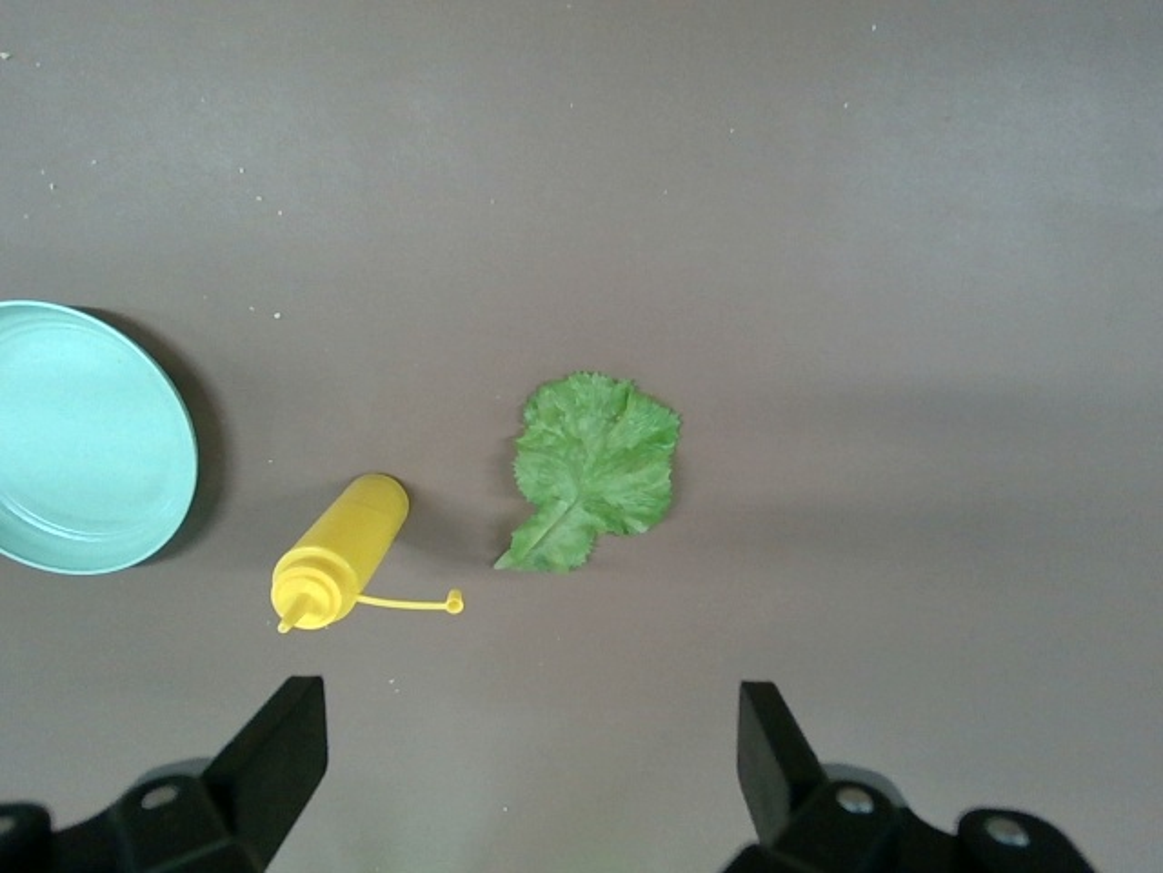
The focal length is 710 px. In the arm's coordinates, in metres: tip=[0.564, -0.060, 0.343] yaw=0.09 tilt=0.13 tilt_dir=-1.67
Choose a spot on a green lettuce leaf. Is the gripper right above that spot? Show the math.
Green lettuce leaf: pixel (593, 464)
Where the gripper would land: (577, 407)
Offset right in the image ≈ 0.010 m
Offset up in the image ≈ -0.041 m
Image right, in the arm's axes = (cos(yaw), sin(yaw)) = (cos(0.09), sin(0.09)) = (0.996, 0.090)
Image up, in the arm's axes = (-sin(yaw), cos(yaw)) = (-0.090, 0.996)
Move = offset right × image right + offset up × image up = 0.010 × (0.996, 0.090) + (-0.041) × (-0.090, 0.996) = (0.014, -0.040) m
Goal = tip + move = (0.564, -0.060) + (0.014, -0.040) = (0.578, -0.100) m
Distance to move = √(0.014² + (-0.040)²) = 0.042 m
Lined up (within 0.02 m)? 0.042 ≥ 0.02, so no
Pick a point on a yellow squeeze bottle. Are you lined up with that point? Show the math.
Yellow squeeze bottle: pixel (342, 544)
Where the gripper would land: (577, 407)
Offset right in the image ≈ -0.133 m
Offset up in the image ≈ -0.057 m
Image right, in the arm's axes = (cos(yaw), sin(yaw)) = (cos(0.09), sin(0.09)) = (0.996, 0.090)
Image up, in the arm's axes = (-sin(yaw), cos(yaw)) = (-0.090, 0.996)
Move = offset right × image right + offset up × image up = -0.133 × (0.996, 0.090) + (-0.057) × (-0.090, 0.996) = (-0.127, -0.069) m
Goal = tip + move = (0.564, -0.060) + (-0.127, -0.069) = (0.437, -0.129) m
Distance to move = √((-0.127)² + (-0.069)²) = 0.145 m
Lined up (within 0.02 m)? 0.145 ≥ 0.02, so no
